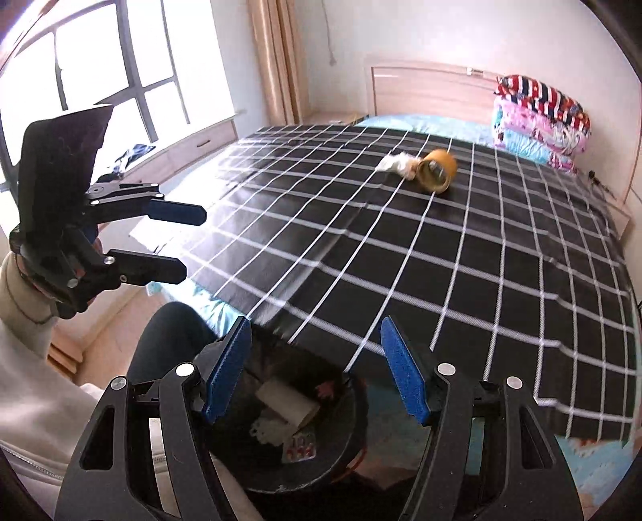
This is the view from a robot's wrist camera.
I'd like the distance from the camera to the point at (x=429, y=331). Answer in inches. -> Somewhere near 6.6 inches.
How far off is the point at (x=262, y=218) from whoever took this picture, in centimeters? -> It's about 30.7 centimeters away.
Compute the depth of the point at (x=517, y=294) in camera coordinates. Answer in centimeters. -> 16.8 centimeters, roughly.
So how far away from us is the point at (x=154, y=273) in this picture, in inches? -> About 4.7 inches.
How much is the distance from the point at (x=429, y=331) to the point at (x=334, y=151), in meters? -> Roughly 0.369 meters in a straight line.
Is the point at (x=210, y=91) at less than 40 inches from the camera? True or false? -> false
